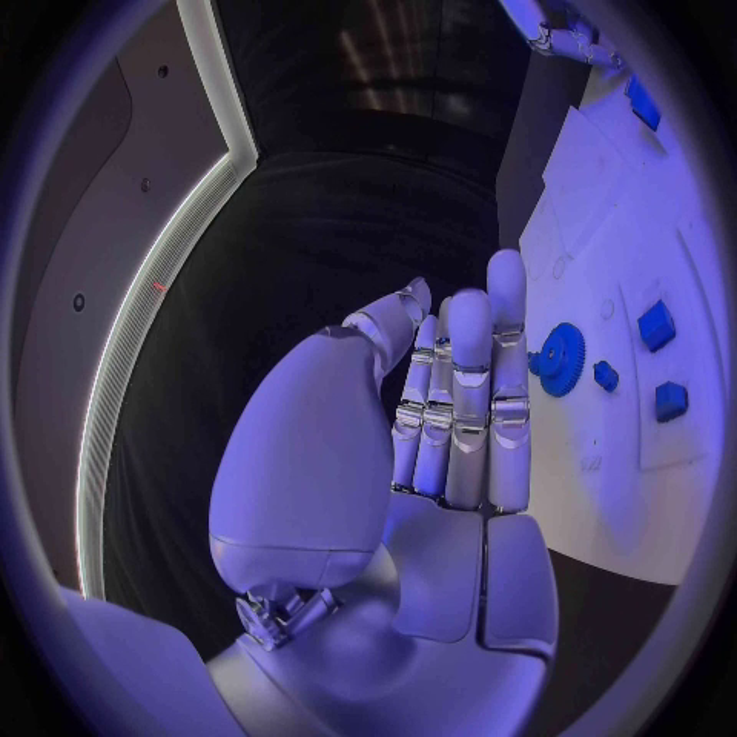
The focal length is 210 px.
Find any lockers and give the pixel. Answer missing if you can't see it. missing
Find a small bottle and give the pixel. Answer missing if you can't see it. missing
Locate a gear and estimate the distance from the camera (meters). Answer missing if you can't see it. column 556, row 358, 0.147 m
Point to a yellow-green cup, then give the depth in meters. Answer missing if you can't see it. missing
